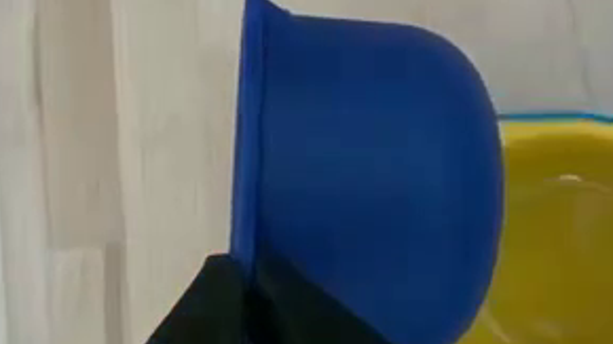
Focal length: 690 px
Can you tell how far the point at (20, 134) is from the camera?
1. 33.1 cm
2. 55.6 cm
1
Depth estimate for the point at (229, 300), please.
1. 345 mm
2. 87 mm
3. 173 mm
2
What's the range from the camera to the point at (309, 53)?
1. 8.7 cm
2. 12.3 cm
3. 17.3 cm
2
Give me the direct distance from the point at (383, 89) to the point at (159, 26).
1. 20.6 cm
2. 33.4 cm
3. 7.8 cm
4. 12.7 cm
1
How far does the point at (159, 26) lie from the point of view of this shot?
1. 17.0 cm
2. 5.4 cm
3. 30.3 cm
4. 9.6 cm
3
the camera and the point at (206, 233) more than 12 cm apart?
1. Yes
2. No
1
